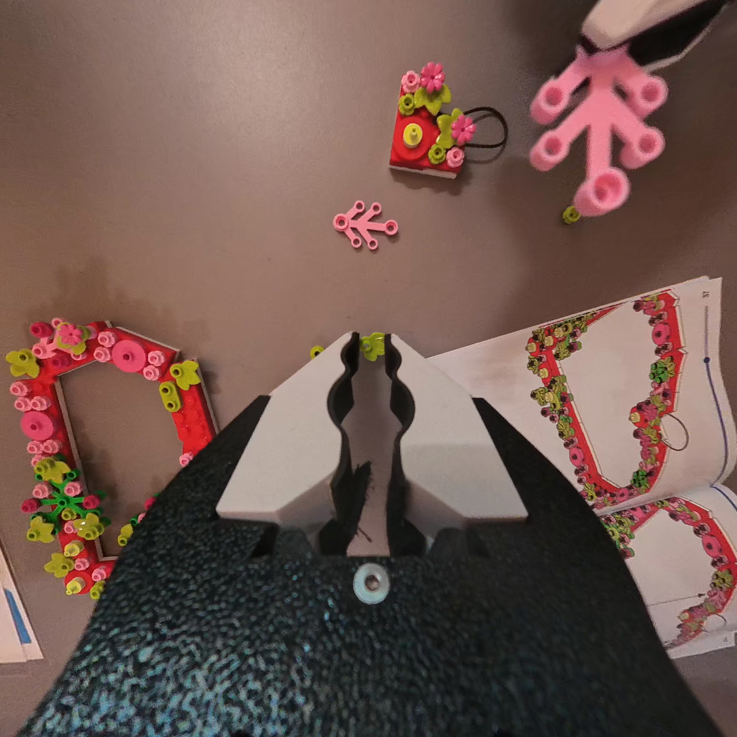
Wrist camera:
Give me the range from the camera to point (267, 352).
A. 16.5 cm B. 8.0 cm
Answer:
A
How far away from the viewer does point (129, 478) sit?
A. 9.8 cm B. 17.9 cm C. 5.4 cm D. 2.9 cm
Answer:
B
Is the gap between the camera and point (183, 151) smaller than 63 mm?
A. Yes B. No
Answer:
B
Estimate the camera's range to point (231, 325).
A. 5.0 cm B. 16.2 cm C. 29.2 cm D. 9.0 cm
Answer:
B
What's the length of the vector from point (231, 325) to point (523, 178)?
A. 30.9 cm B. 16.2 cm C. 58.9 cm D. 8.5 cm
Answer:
B
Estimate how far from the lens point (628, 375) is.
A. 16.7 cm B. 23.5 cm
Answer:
A
